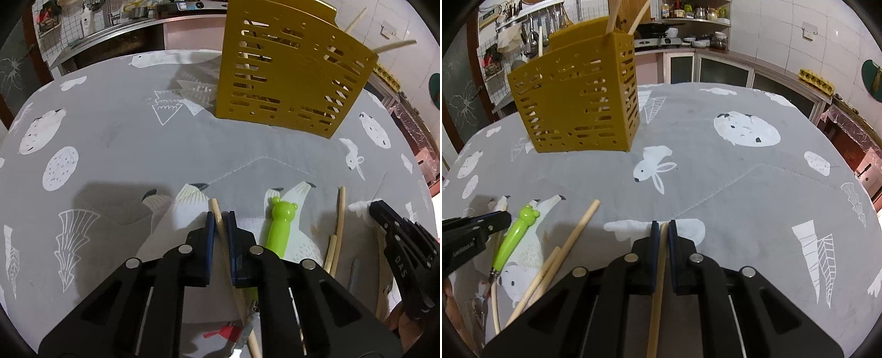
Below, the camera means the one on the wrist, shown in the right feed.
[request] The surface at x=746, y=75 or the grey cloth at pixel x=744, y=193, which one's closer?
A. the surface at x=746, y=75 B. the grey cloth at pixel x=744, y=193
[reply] B
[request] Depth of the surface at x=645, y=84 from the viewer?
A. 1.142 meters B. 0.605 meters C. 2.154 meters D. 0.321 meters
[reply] D
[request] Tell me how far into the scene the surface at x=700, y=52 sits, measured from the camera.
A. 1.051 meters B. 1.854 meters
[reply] A
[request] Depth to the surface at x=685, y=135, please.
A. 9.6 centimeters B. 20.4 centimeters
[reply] B
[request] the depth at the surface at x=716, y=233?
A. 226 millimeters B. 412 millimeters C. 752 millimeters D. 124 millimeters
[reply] D
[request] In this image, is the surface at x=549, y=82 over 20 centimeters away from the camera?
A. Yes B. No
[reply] B
